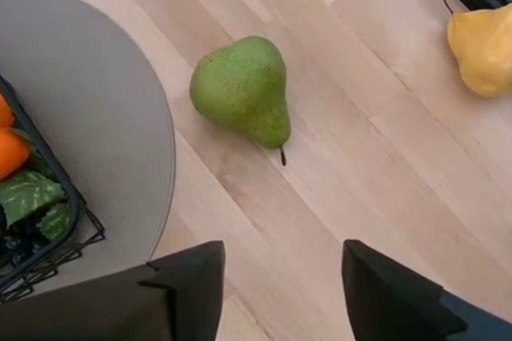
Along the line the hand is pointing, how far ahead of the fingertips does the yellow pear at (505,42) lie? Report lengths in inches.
It's 9.0 inches.
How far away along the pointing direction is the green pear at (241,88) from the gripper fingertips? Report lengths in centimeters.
20.6 centimeters or so.
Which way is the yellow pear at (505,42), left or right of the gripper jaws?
The yellow pear at (505,42)? right.
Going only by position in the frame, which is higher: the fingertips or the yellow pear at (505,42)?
The yellow pear at (505,42) is higher in the frame.
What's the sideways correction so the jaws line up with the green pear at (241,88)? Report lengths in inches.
Roughly 0.5 inches left for the green pear at (241,88).
